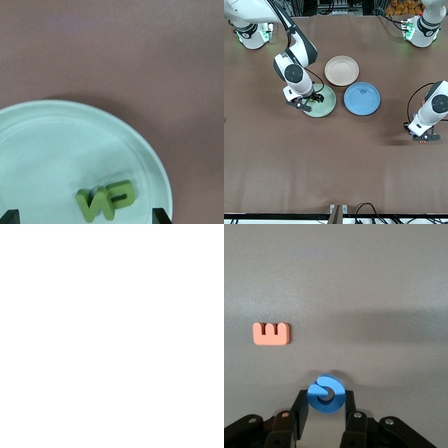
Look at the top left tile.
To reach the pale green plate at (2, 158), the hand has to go left.
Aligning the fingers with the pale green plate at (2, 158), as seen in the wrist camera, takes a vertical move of 1.2 inches up.
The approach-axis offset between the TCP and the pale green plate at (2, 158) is 1.6 inches.
